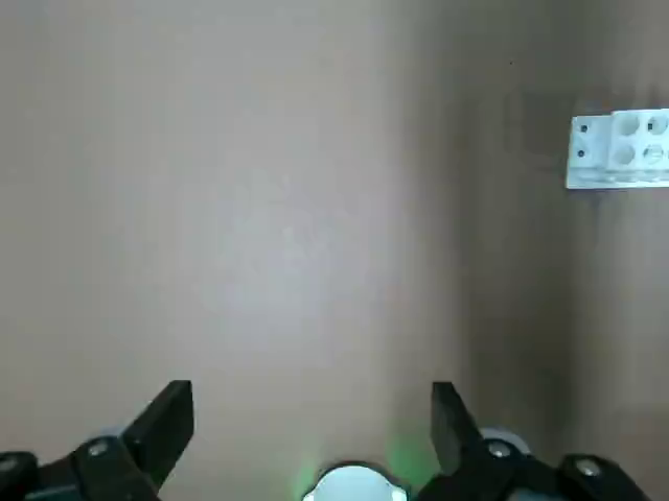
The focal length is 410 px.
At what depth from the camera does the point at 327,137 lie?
22.66 inches

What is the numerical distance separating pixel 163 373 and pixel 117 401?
10.6 centimetres

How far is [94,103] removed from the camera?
572mm

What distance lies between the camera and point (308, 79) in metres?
0.556

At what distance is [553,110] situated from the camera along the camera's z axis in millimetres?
557

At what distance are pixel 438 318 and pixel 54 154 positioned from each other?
63.0cm

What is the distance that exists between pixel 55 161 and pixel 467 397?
0.744 meters

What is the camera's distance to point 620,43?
53.3 centimetres

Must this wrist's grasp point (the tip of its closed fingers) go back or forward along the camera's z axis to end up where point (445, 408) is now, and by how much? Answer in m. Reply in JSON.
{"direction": "back", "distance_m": 0.038}

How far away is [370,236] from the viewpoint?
2.005 feet

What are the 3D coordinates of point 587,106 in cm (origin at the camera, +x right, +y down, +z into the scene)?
(34.7, -20.6, 55.4)

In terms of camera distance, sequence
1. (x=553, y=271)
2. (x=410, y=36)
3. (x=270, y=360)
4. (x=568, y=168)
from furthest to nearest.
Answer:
1. (x=270, y=360)
2. (x=553, y=271)
3. (x=568, y=168)
4. (x=410, y=36)

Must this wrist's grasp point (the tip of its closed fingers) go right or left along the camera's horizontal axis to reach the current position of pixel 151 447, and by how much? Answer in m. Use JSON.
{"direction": "left", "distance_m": 0.043}

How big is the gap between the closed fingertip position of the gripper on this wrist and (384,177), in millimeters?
469

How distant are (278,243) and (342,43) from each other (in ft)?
0.966

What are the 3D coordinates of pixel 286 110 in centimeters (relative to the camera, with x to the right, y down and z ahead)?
(-7.0, -20.5, 56.7)

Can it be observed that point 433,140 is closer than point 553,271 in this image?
Yes

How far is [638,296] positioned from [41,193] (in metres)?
0.929

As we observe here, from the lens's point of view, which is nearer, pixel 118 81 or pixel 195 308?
pixel 118 81

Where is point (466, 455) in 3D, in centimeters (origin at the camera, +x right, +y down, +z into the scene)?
(3.2, 5.0, 10.0)

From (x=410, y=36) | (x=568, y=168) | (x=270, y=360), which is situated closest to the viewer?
(x=410, y=36)

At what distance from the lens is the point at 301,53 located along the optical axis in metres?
0.548

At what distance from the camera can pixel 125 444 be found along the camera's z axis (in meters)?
0.106

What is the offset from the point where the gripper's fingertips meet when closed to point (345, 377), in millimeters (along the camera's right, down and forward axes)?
(23, 151, 518)

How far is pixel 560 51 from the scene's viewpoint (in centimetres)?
53.7

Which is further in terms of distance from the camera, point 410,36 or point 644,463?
point 644,463

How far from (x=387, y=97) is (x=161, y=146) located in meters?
0.331
